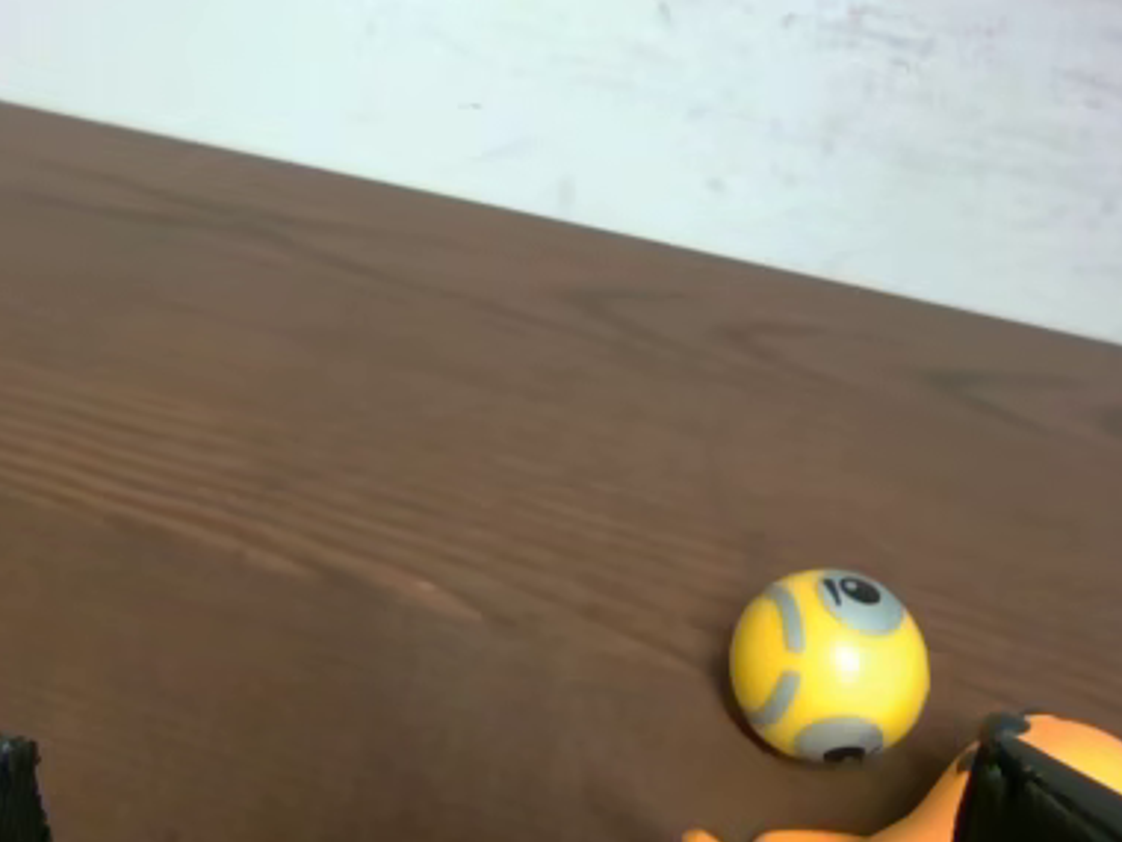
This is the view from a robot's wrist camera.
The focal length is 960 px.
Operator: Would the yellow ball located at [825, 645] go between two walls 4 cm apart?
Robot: No.
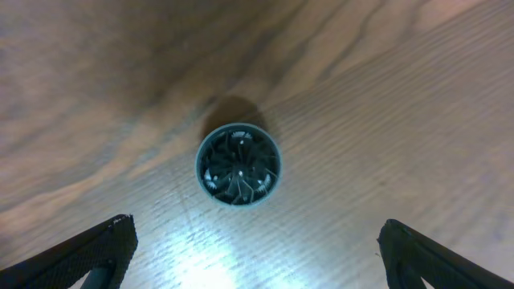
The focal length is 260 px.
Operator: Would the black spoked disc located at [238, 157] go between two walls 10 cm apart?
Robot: Yes.
